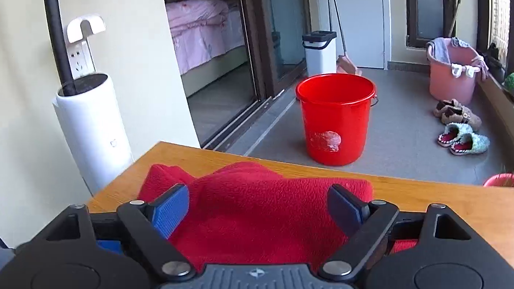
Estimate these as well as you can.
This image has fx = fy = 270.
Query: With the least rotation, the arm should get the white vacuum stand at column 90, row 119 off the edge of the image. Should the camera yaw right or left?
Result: right
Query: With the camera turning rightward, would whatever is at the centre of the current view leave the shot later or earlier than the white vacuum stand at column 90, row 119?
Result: later
